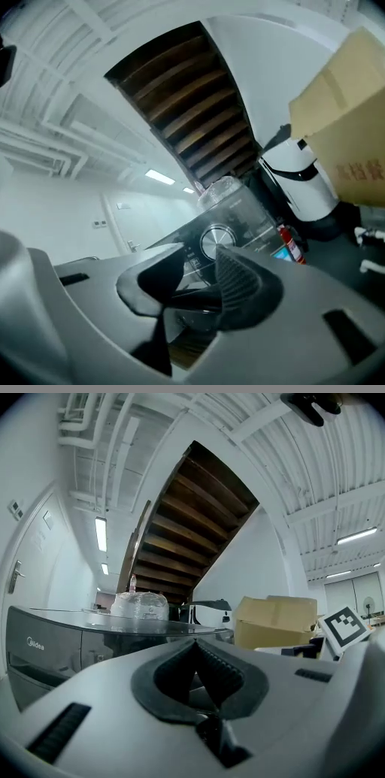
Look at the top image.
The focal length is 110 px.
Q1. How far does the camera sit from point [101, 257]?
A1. Roughly 3.5 ft.

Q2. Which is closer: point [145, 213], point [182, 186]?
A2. Point [145, 213].

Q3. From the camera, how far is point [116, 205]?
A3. Roughly 5.8 ft.

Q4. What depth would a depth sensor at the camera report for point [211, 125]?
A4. Roughly 4.7 ft.

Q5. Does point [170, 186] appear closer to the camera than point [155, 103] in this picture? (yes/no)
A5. No.

